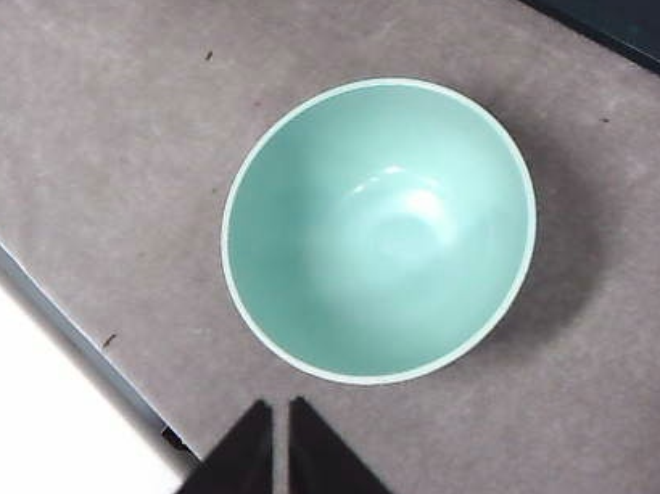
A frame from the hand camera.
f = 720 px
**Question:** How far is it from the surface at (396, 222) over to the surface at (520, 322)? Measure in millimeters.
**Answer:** About 67 mm.

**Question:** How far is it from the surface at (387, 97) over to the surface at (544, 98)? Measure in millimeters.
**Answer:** About 81 mm.

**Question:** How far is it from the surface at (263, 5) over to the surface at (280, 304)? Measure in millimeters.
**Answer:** About 174 mm.

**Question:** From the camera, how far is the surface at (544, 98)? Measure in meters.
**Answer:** 0.326 m.

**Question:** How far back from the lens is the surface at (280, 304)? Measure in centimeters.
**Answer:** About 29.5 cm.

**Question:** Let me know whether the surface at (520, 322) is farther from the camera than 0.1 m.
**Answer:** yes

